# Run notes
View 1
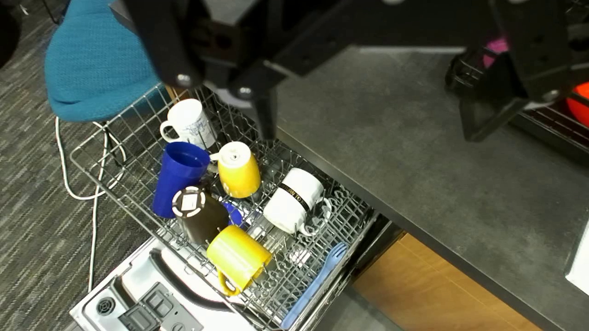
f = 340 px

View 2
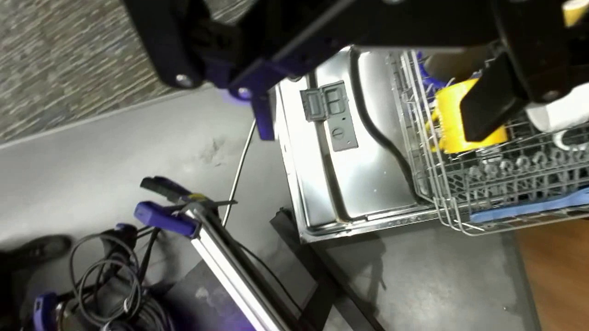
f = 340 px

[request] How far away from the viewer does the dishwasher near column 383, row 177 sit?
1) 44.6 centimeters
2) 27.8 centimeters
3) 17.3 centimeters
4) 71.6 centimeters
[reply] 1
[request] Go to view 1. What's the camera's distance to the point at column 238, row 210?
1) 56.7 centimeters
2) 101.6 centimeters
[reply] 1
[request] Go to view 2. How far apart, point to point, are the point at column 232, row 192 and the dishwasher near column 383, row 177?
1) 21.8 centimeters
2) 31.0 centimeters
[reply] 1
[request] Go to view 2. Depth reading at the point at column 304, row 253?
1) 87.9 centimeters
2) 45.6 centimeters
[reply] 2
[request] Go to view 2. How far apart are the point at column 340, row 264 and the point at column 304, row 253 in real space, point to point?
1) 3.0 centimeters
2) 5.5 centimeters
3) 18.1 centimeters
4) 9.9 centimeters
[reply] 2
